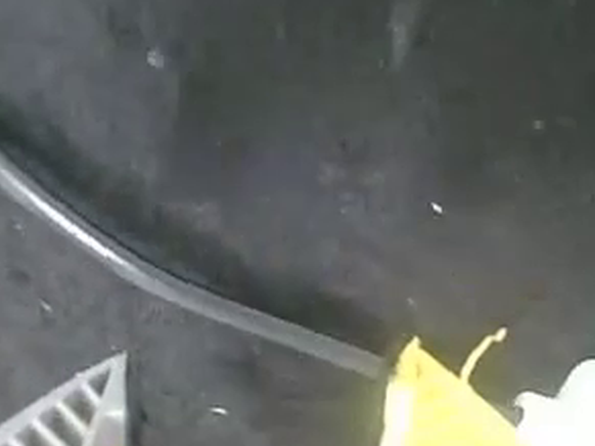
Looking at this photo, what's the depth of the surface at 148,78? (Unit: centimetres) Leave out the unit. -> 14.1
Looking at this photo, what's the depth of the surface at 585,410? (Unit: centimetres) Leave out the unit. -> 16.6
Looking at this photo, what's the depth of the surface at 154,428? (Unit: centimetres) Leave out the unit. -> 16.6
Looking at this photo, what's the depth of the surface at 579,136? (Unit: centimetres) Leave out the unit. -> 15.2
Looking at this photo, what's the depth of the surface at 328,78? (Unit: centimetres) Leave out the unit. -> 14.4
